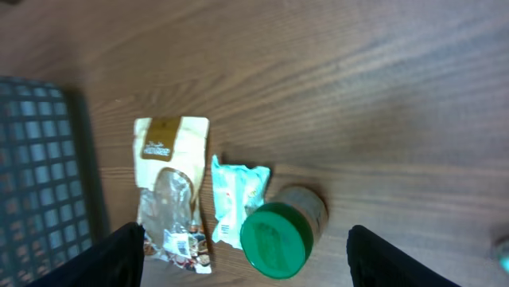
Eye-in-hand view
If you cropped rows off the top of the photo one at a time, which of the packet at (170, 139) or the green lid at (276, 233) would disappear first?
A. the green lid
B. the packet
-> B.
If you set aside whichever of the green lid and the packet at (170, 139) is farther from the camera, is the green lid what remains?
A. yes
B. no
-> A.
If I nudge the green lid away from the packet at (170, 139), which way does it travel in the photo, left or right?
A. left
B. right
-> B.
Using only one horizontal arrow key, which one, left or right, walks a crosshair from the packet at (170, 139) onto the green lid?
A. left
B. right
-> B.
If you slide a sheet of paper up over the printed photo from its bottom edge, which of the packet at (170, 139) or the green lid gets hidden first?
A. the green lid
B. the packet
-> A.
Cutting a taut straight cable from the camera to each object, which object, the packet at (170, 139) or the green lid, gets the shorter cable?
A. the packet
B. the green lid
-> B.
